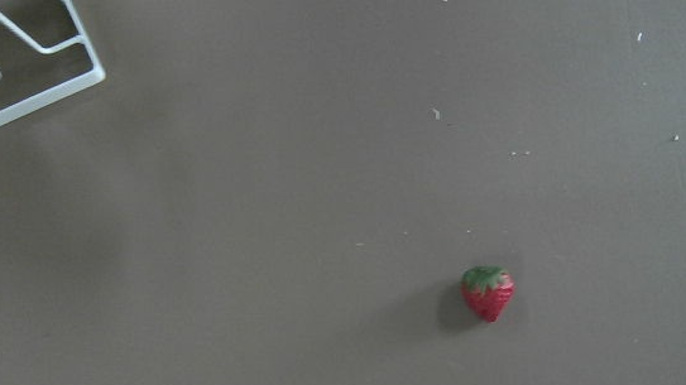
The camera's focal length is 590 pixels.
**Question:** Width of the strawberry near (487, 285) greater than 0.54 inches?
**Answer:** yes

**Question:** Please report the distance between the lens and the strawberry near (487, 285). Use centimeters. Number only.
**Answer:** 36.5

